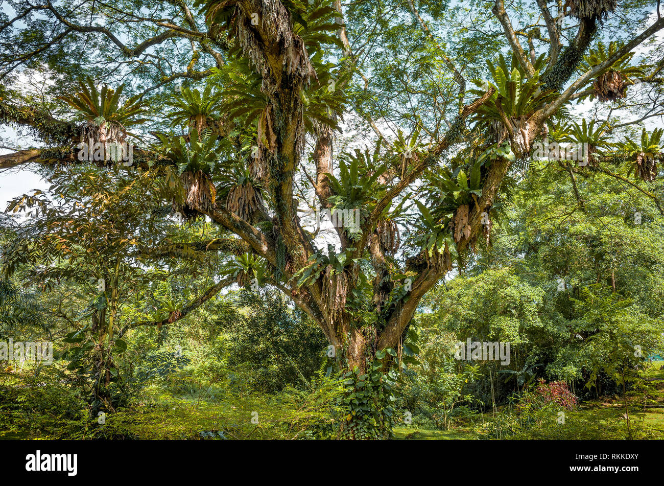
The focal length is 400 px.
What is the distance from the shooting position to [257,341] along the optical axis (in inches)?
366

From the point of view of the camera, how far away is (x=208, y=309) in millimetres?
10758

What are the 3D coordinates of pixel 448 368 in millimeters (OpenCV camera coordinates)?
(3112, 3351, 10664)

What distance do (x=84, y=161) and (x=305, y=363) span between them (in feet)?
20.1

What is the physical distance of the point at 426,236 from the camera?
5.56m

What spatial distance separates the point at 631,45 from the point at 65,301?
1795 cm

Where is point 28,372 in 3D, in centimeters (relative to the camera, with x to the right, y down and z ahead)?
(-432, 185, 567)

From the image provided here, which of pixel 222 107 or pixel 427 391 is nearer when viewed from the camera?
pixel 222 107

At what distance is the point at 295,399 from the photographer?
5.74 m

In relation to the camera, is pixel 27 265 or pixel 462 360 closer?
pixel 27 265

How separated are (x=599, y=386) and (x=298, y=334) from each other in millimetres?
8653

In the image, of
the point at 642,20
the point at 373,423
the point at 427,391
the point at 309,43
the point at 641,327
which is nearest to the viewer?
the point at 309,43

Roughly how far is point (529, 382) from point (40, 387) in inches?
460

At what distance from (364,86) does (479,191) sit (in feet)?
15.2

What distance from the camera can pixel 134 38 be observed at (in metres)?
8.41

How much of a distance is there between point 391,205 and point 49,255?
529 cm

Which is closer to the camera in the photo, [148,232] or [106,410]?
[106,410]

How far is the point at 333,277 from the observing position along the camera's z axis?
18.4ft

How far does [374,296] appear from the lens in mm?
6516

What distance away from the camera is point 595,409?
21.7 ft

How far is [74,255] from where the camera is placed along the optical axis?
4.98 meters

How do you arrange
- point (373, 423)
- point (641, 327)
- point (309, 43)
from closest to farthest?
1. point (309, 43)
2. point (373, 423)
3. point (641, 327)
